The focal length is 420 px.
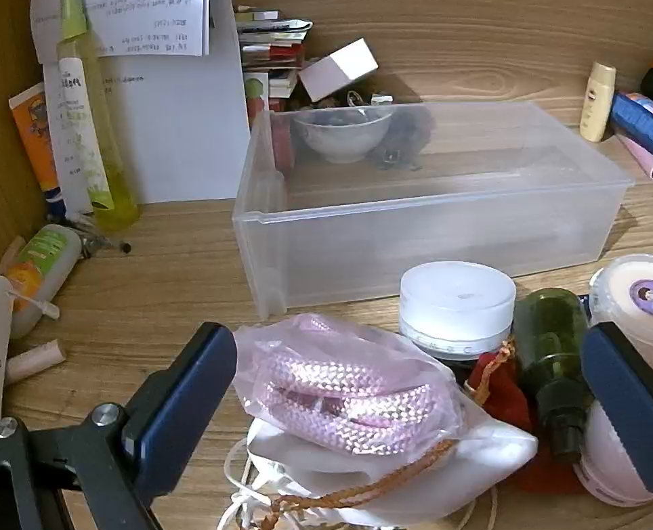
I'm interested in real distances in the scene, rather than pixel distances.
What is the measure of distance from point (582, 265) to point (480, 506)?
20.0 cm

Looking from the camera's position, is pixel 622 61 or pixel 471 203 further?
pixel 622 61

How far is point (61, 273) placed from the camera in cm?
28.6

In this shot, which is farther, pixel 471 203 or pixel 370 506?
pixel 471 203

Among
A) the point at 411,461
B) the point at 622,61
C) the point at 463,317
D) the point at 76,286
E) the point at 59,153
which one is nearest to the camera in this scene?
the point at 411,461

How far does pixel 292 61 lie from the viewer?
32.7cm

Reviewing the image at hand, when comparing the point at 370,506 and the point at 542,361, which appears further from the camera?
the point at 542,361

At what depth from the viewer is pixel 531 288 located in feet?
0.849

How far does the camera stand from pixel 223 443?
198 mm

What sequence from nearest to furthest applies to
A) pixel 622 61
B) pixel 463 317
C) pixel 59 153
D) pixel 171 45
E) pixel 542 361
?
1. pixel 542 361
2. pixel 463 317
3. pixel 171 45
4. pixel 59 153
5. pixel 622 61

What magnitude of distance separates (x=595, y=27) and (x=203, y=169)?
1.590 ft

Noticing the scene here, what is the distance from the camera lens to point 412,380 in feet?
0.424

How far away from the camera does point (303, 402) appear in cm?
12.7

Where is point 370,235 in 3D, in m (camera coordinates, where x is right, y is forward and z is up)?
(0.024, 0.229, 0.016)

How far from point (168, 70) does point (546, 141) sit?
33.6 cm

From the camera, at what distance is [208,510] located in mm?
169

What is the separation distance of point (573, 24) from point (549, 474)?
0.488m

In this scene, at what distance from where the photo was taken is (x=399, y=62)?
1.376 ft

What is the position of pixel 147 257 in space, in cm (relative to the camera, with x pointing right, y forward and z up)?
(-14.7, 31.9, 0.2)

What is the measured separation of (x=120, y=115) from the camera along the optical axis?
33.0 centimetres

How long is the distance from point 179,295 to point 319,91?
0.225 metres

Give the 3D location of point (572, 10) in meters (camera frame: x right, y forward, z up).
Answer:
(0.283, 0.362, 0.301)

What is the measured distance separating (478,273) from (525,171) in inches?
8.08
